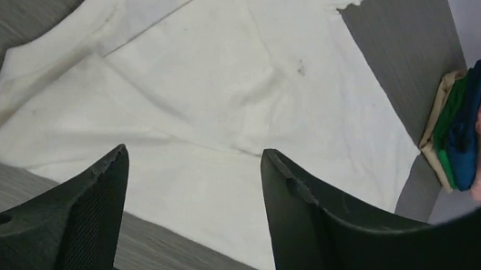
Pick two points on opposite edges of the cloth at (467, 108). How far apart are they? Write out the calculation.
Actual span ≈ 26.6 cm
Endpoints: (456, 184), (475, 63)
Span in pixels = √((475 − 456)² + (184 − 63)²) = 122 px
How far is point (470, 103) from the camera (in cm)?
69.7
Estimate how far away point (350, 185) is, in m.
0.568
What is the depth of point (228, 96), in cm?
38.6
